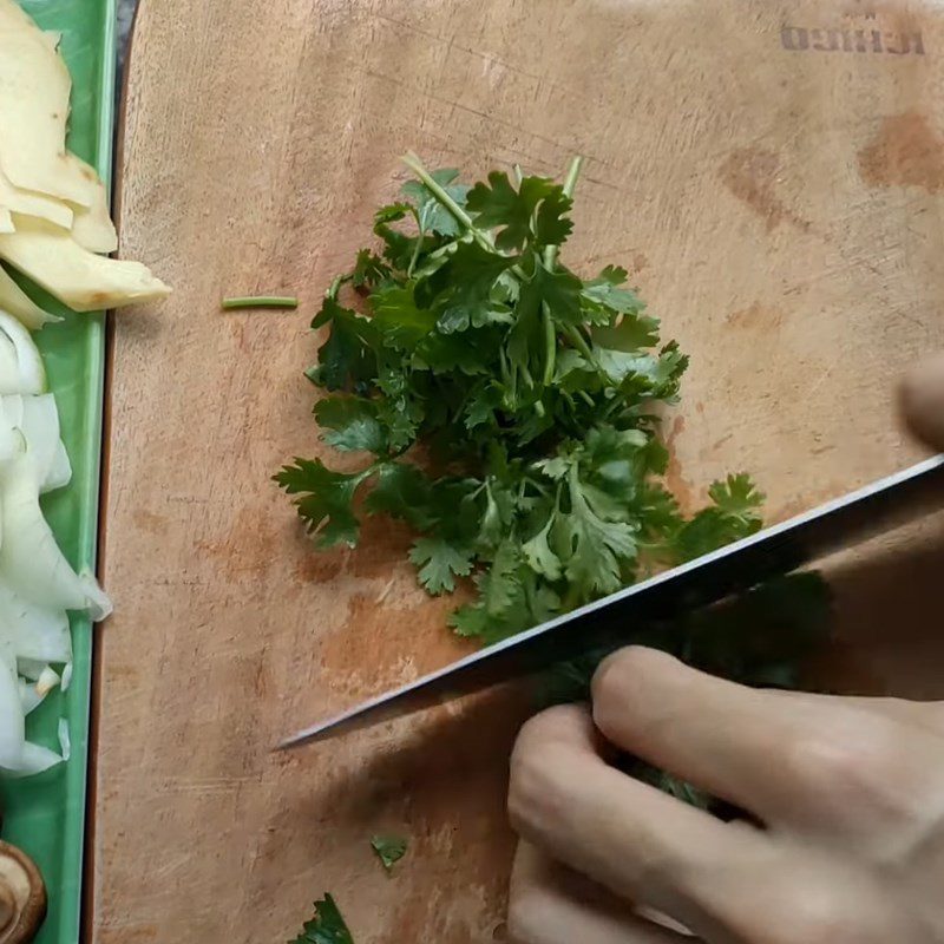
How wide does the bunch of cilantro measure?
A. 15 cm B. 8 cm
B
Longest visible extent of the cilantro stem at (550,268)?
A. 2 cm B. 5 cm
B
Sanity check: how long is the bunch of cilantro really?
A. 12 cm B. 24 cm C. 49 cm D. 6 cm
A
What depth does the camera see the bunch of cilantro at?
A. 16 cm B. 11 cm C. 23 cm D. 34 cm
D
